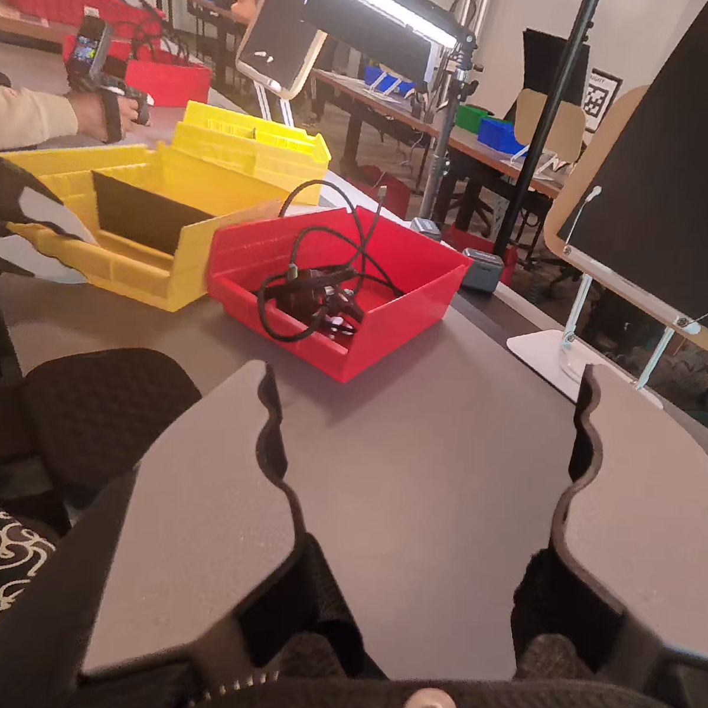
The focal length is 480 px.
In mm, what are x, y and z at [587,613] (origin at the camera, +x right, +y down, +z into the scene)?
(34, 37, 61)

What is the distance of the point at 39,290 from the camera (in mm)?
595

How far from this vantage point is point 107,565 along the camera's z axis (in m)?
0.074

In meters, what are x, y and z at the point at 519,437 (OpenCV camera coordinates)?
(0.202, 0.100, 0.536)

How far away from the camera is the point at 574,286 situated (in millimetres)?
3075

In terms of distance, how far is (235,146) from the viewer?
3.274 feet

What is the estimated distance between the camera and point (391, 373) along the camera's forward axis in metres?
0.595

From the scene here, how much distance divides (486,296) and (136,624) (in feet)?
2.802

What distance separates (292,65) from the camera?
1229mm

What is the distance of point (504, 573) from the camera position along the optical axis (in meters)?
0.378

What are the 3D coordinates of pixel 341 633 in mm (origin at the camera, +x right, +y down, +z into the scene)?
(-5, 185, 305)

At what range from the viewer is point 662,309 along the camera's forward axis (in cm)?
53.9

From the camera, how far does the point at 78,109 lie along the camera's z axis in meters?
0.974
